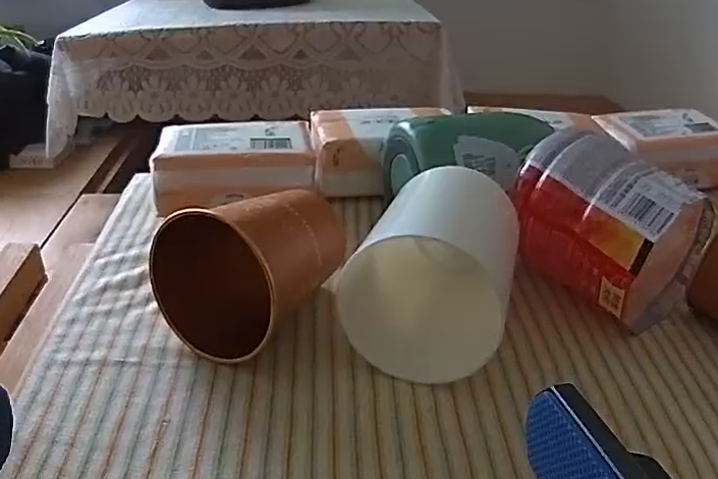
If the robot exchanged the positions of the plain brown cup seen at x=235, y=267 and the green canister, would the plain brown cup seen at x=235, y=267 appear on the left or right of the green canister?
Right
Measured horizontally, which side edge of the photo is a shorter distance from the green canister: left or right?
Right
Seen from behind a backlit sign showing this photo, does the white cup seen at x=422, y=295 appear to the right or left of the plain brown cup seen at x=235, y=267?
Left
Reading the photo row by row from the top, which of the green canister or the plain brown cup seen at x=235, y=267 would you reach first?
The green canister
